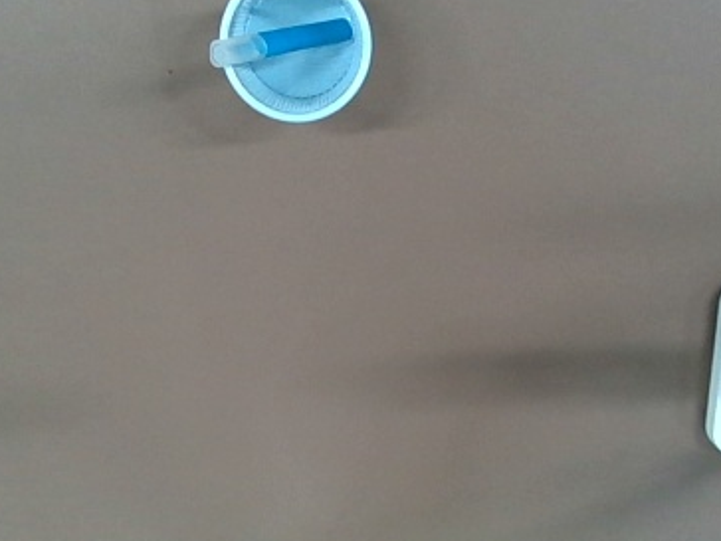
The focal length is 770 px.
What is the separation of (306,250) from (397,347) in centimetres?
11.1

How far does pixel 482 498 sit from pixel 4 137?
0.490m

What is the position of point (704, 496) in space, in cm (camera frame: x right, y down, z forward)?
(31.5, 20.7, 68.7)

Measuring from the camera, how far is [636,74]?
0.574 m

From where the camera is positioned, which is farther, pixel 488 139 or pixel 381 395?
pixel 381 395

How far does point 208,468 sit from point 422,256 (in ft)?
0.855

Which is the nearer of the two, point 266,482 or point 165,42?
point 165,42

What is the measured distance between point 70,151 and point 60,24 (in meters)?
0.088

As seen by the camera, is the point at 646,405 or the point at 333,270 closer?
the point at 333,270

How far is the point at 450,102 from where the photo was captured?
574 mm

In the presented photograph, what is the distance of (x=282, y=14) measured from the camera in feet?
1.776

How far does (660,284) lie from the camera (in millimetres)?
624

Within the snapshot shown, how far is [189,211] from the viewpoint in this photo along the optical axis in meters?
0.588

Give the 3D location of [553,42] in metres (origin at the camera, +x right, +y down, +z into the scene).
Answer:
(0.139, -0.164, 0.565)

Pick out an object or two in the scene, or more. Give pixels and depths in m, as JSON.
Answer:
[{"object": "blue cup", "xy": [298, 42], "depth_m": 0.500}]

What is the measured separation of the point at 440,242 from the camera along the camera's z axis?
1.985ft

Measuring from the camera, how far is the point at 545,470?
67.1 cm

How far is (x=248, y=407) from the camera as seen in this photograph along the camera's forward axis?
0.638 meters
